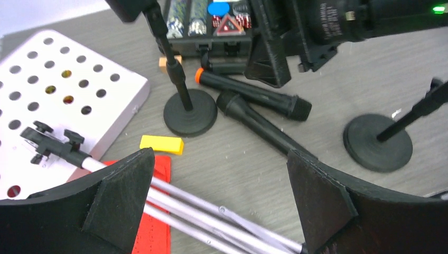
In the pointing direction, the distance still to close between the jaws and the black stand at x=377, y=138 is 16.3 centimeters.
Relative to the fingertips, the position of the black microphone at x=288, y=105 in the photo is higher.
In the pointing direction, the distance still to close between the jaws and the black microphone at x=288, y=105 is 21.9 centimeters.
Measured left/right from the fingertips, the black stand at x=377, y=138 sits 27.9 centimeters right.
